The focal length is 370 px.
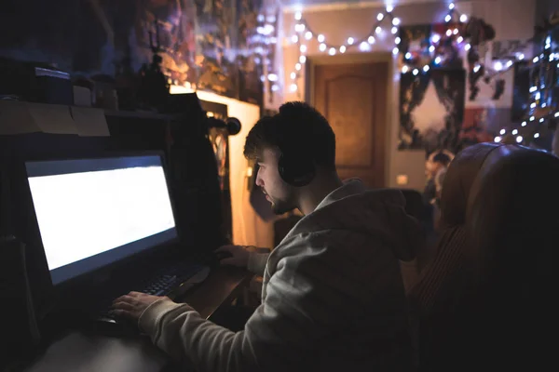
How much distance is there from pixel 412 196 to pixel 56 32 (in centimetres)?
275

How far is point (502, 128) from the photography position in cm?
326

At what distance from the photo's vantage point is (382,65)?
3562 mm

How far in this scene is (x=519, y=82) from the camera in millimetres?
3209

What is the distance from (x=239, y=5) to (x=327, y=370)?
8.23 feet

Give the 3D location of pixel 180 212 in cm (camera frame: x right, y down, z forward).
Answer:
(-40, 11, 148)

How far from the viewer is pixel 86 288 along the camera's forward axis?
3.46 ft

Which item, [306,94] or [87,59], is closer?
[87,59]

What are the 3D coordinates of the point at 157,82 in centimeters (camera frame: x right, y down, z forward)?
(-47, -40, 142)

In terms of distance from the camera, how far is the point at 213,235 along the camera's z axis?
152cm

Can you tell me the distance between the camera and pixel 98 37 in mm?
1279

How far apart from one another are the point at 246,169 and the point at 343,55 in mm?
1650

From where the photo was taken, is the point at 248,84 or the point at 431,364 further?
the point at 248,84

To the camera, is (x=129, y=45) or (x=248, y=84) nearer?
(x=129, y=45)

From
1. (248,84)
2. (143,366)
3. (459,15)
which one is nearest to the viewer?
(143,366)

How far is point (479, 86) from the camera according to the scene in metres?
3.28

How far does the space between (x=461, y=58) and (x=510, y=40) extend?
402 millimetres

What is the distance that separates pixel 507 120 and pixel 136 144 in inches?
126

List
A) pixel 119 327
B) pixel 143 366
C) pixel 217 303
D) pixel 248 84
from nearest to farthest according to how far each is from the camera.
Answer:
pixel 143 366, pixel 119 327, pixel 217 303, pixel 248 84

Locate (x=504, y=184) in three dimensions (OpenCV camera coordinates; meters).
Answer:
(0.49, 0.00, 0.80)

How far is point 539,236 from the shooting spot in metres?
0.77

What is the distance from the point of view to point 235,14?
2.51 meters

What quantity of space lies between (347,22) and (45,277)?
3.41 meters
